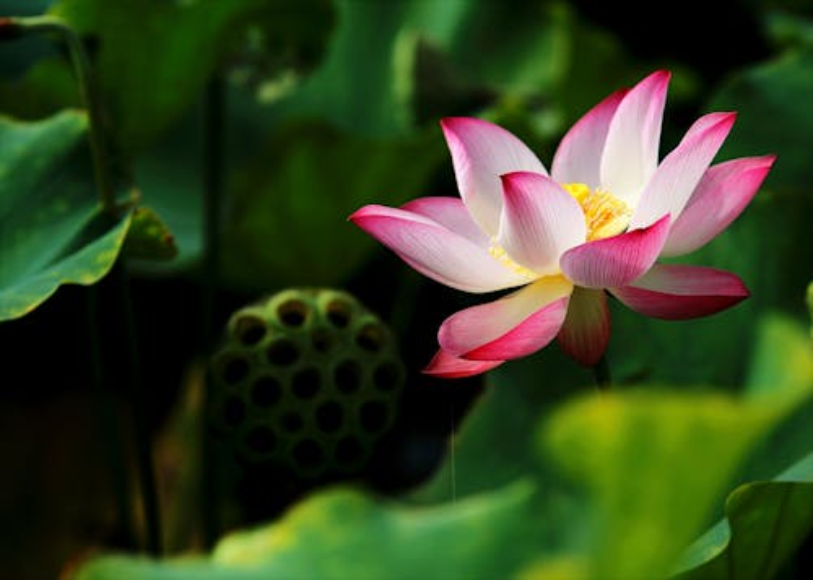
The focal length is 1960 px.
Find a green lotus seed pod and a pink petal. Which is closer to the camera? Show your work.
Green lotus seed pod: at (306, 382), depth ≈ 100.5 cm
Pink petal: at (436, 251), depth ≈ 83.4 cm
Compare the depths: 83.4 < 100.5
Answer: pink petal
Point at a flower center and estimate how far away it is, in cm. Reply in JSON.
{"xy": [600, 210], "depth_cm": 92.3}
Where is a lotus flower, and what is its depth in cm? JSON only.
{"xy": [571, 229], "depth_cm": 83.6}
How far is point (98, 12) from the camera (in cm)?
127.5
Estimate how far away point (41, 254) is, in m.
1.061
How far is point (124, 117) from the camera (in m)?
1.381
